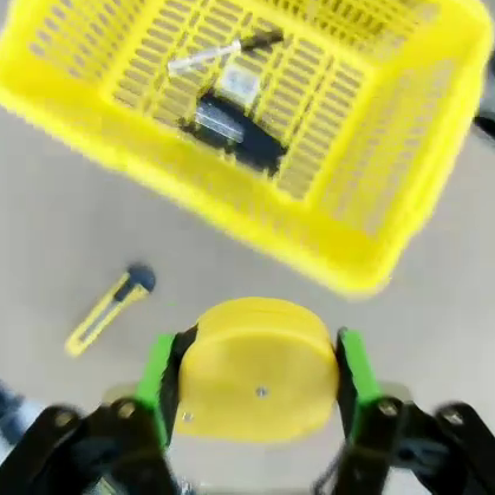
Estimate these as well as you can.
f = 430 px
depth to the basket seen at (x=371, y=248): 31.9 cm
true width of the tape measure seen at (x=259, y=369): 4.8 cm
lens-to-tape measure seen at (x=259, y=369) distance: 12.4 cm
